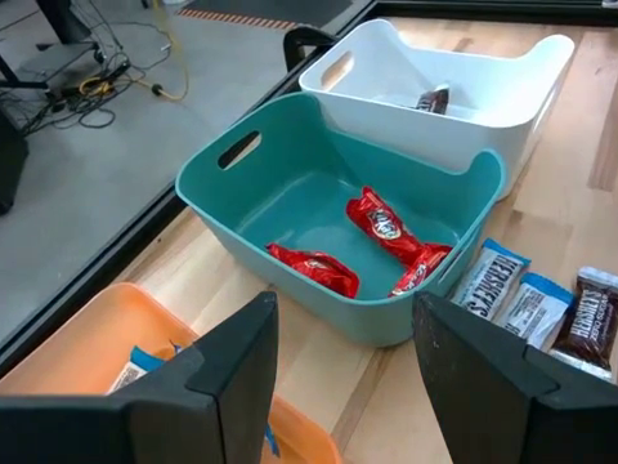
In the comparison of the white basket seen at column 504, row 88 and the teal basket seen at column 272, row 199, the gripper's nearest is the teal basket.
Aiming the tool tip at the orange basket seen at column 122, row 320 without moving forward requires 5.2 in left and 3.5 in down.
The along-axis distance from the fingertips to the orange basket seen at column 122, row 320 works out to 5.5 in.
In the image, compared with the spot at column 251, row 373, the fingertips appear higher.
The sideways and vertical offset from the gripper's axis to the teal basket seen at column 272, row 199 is 1.7 in left and 1.7 in down.
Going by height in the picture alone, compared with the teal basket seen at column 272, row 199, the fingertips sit lower.
